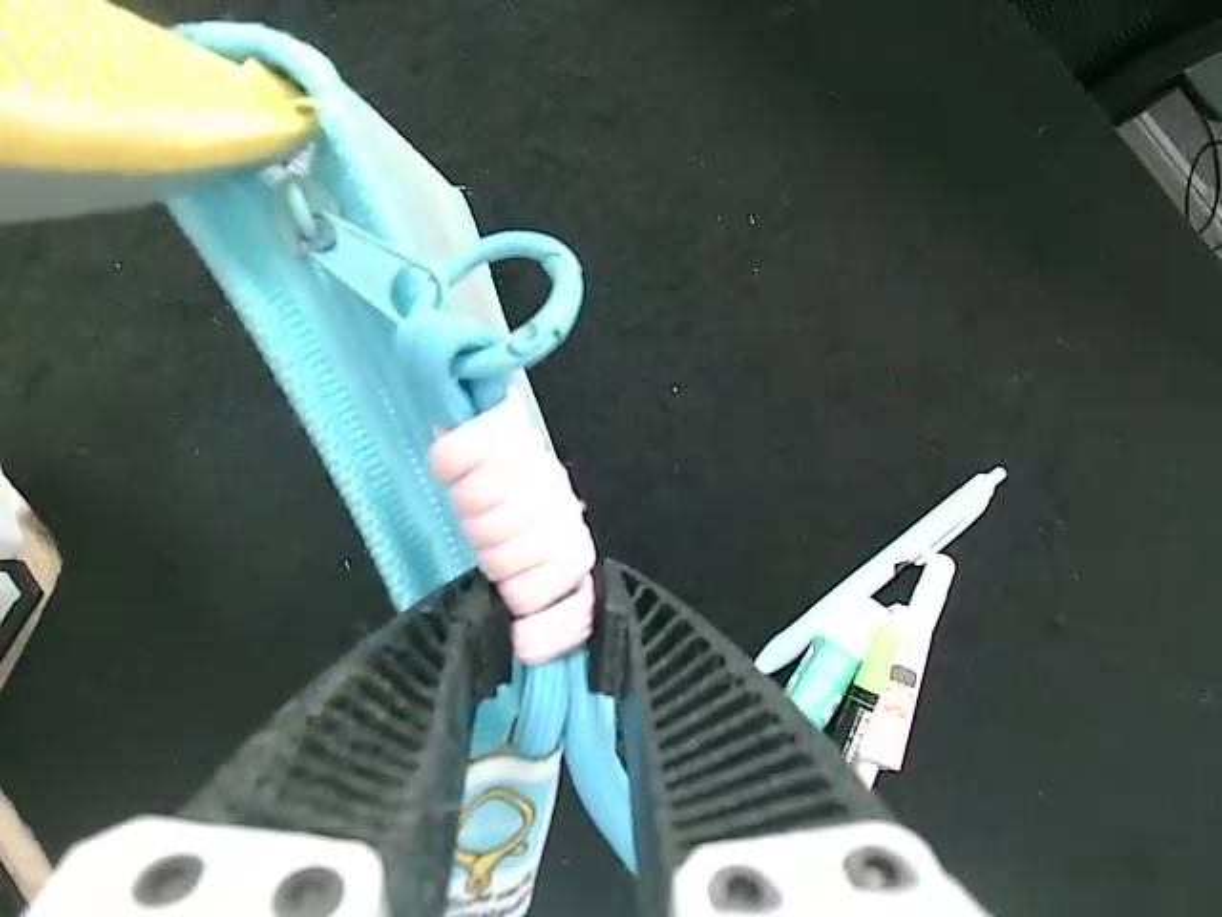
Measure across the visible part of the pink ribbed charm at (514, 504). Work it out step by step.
Real size ≈ 3.6 cm
Opposite edges: (475, 418), (578, 644)
Size in the image = √((578 − 475)² + (644 − 418)²) = 248 px
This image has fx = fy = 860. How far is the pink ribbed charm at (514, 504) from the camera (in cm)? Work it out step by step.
Depth = focal length × real size / size in the image = 860 × 3.6 / 248 = 12.5 cm
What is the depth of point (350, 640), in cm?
30.6
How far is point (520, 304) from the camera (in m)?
0.343
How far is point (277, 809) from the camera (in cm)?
8.2
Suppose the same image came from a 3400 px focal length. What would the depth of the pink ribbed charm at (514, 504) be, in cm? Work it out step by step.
Depth = focal length × real size / size in the image = 3400 × 3.6 / 248 = 49.4 cm
